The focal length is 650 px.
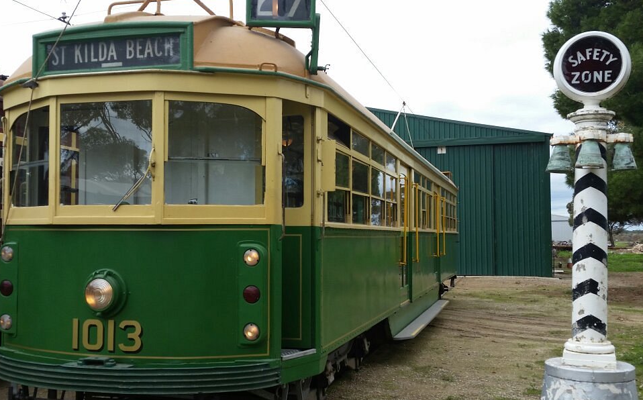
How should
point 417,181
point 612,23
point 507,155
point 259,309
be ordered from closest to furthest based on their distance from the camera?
point 259,309
point 417,181
point 612,23
point 507,155

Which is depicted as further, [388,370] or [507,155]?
[507,155]

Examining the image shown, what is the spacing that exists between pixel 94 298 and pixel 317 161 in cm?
182

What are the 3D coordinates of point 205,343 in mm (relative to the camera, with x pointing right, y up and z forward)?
(-754, -931, 4150)

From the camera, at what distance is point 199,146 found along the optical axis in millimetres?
4358

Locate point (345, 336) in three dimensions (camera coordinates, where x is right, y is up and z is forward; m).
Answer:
(0.21, -1.16, 5.46)

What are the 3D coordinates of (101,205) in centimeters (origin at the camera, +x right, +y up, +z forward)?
(-147, -4, 427)

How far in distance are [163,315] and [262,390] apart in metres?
0.95

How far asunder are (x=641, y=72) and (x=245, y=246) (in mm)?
13482

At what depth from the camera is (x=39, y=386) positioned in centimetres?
407

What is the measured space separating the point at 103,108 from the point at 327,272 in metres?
2.03

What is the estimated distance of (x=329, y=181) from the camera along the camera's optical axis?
4.85 m

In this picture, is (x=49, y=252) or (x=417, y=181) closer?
(x=49, y=252)

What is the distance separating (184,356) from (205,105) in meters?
1.66

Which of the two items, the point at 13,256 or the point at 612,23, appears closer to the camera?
the point at 13,256

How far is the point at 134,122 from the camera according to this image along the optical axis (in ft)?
14.1

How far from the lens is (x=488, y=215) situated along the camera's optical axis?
2175 cm

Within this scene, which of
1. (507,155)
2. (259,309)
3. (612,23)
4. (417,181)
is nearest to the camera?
(259,309)

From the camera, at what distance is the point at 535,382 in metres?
7.16

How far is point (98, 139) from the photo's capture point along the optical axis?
14.3ft

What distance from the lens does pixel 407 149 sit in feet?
27.4

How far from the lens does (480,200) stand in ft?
71.8

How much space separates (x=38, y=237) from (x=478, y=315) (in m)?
10.2
